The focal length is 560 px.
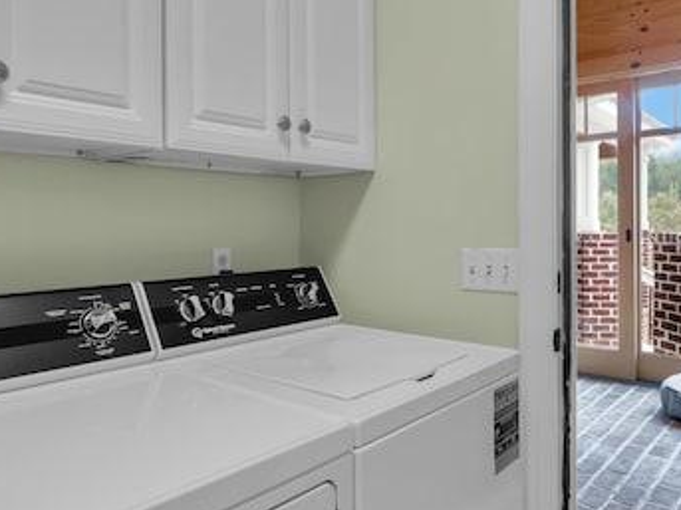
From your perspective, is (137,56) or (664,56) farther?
(664,56)

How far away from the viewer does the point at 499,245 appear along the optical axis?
5.07 feet

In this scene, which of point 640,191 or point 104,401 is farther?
point 640,191

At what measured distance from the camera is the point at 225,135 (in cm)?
131

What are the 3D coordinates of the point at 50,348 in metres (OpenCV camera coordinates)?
(-0.61, 0.19, 1.12)

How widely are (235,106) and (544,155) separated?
79cm

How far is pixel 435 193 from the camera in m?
1.65

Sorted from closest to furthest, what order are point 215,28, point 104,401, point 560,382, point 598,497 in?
point 104,401
point 215,28
point 560,382
point 598,497

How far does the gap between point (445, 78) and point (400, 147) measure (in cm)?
24

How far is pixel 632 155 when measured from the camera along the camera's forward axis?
15.0 feet

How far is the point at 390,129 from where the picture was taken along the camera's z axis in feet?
5.65

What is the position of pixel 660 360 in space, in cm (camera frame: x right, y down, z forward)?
(242, 79, 457)

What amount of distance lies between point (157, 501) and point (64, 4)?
2.94 feet

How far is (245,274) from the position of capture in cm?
159

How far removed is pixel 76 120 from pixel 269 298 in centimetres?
77

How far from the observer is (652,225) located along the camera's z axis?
4.60 m

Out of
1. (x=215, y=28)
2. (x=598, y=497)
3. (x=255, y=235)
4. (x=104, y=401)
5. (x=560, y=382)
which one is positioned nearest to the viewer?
(x=104, y=401)

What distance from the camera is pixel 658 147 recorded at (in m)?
4.54

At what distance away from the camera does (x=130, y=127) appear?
112 centimetres

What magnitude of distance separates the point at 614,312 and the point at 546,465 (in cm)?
363

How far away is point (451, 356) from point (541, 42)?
82cm

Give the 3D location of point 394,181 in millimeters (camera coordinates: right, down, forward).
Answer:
(158, -230, 1731)

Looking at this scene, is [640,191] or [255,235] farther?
[640,191]
